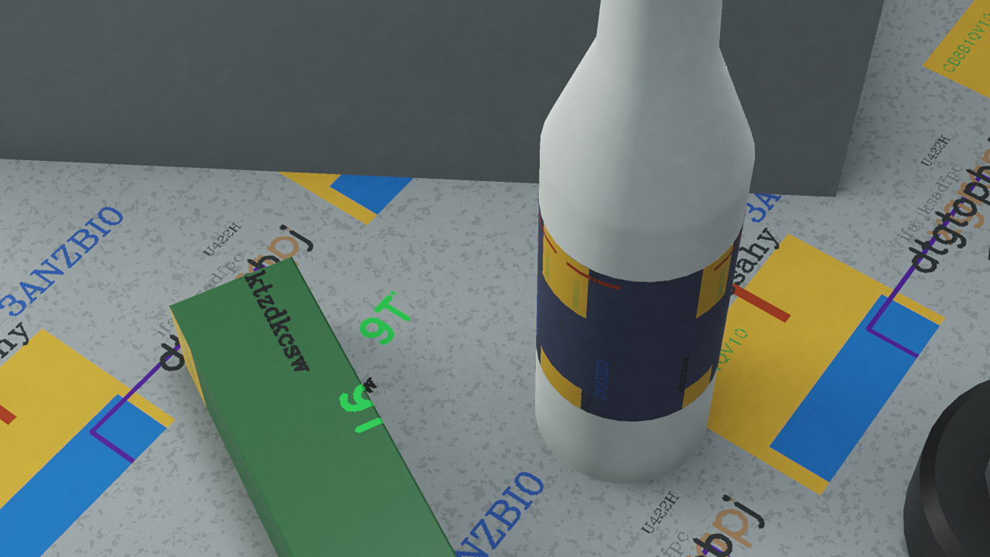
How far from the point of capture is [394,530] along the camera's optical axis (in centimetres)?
50.9

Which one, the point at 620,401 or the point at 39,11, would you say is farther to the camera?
the point at 39,11

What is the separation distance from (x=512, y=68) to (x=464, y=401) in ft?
0.387

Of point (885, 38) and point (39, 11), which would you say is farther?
point (885, 38)

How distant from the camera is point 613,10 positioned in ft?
1.355

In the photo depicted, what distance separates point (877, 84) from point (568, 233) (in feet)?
0.815

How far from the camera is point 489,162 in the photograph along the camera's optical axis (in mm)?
629

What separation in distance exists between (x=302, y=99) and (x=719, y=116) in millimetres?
214

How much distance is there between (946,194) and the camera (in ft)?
2.076

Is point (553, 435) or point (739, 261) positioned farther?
point (739, 261)

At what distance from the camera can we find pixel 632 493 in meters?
0.559

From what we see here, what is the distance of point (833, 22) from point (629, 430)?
15.4cm

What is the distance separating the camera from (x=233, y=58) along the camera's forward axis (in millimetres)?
593

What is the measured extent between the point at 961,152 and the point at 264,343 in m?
0.282

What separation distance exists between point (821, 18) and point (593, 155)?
15.2cm

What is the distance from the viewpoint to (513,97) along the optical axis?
600 mm

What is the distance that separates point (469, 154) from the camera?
24.67 inches

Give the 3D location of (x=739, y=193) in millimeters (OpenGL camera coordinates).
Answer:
(67, 23, -456)

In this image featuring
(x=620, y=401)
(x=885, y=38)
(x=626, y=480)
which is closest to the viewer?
(x=620, y=401)

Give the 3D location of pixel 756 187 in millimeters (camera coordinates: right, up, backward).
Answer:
(99, 34, -631)

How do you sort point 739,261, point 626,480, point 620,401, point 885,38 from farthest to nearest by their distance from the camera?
1. point 885,38
2. point 739,261
3. point 626,480
4. point 620,401

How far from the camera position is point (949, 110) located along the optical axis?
25.90 inches

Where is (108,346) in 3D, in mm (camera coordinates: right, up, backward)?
(-138, -24, -596)
